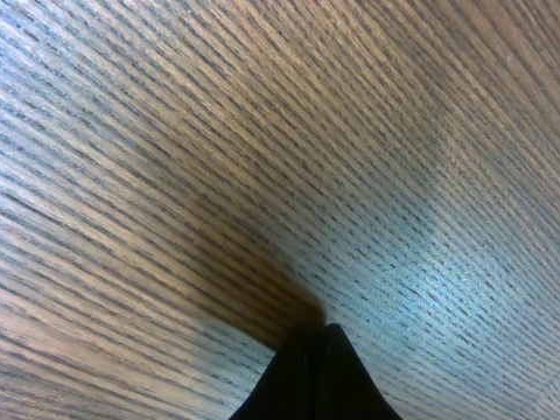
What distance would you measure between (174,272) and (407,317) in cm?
6.4

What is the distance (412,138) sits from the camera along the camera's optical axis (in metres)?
0.087

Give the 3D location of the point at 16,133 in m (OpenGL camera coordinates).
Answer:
(-0.046, 0.013, -0.070)

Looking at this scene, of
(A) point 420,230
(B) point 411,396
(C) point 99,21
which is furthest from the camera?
(B) point 411,396

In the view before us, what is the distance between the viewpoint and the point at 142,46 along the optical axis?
0.231 ft

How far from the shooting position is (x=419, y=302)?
10.3 cm

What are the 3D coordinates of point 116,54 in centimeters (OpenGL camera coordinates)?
(-2.9, 2.8, -7.0)

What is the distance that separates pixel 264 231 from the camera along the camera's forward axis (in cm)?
8.6

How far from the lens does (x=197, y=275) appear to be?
8.7cm

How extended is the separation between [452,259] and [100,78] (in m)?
0.093

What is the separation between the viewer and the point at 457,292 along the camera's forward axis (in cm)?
10.5

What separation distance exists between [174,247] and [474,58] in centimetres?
8.0

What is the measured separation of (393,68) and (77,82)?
0.202ft

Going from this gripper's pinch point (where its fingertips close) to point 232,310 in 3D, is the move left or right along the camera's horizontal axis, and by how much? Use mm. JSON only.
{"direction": "left", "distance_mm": 19}

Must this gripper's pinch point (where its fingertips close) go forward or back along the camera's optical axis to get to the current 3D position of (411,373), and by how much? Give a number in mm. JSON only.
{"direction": "forward", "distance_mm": 18}

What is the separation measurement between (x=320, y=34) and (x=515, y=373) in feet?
0.422

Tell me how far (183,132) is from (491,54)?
7.2cm

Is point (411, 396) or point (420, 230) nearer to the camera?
point (420, 230)

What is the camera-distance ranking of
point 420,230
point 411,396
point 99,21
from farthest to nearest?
point 411,396
point 420,230
point 99,21

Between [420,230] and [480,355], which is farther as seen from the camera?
[480,355]

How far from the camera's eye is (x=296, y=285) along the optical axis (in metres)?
0.093

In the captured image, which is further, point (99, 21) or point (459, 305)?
point (459, 305)

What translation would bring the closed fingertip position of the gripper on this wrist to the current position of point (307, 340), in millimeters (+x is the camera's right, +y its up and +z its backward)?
(-1, 1, -1)

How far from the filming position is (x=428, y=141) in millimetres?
88

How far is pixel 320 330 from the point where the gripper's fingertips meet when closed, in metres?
0.005

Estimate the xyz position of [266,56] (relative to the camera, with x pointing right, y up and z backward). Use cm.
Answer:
(-0.2, 3.0, -7.5)

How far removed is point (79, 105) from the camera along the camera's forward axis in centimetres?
7.2
